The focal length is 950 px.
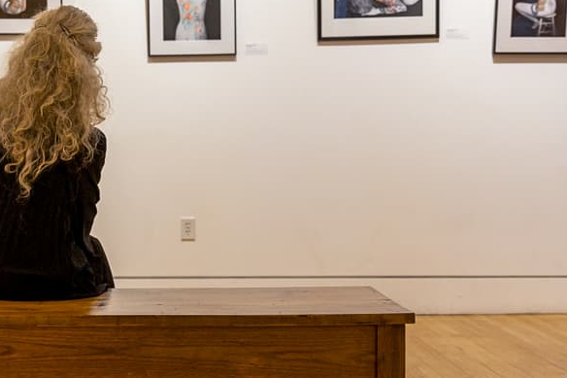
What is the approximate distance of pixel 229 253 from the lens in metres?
6.04

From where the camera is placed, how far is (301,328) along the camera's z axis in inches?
107

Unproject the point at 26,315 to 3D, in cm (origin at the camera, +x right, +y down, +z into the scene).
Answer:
(-73, 36, 263)

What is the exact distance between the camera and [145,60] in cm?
592

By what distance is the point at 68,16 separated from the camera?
305cm

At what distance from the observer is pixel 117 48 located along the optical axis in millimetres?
5903

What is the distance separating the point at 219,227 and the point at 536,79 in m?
2.24

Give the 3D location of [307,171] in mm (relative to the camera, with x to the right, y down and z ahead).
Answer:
(147, -112, 6095)

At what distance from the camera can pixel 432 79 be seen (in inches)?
243

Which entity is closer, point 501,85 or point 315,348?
point 315,348

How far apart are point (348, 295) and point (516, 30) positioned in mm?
3612

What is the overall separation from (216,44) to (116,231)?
1.35 metres

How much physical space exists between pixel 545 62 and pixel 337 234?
173cm

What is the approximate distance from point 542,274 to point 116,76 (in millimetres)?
2992

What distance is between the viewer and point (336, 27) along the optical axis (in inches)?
238

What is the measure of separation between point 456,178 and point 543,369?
1744 millimetres

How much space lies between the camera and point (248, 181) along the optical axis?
605 cm

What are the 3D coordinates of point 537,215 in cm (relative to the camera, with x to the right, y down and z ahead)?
(161, 16, 629)

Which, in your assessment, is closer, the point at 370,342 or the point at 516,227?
the point at 370,342

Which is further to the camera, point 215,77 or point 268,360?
point 215,77

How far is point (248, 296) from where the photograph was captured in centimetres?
303
